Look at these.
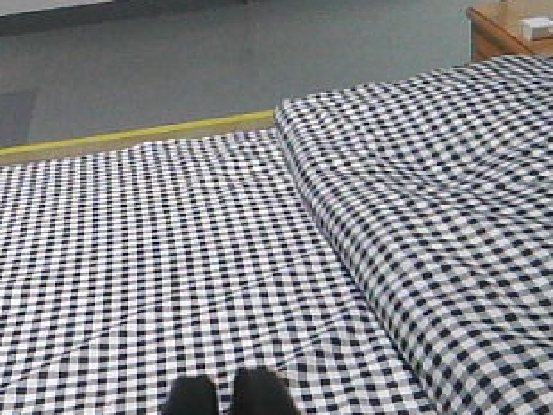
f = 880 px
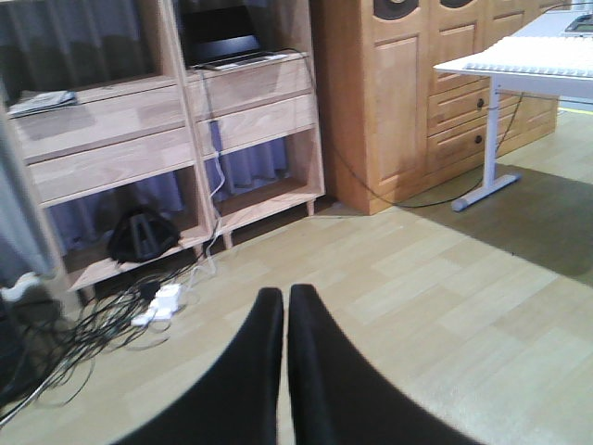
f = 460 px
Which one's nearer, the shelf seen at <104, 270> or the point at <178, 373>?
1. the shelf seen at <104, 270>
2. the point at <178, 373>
2

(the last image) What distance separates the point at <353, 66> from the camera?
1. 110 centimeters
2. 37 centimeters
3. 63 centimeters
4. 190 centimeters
4

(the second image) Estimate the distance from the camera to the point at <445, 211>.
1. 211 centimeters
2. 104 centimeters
1

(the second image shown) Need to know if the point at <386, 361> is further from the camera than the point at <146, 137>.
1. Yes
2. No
2

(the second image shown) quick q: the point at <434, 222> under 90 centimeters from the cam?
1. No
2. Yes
1

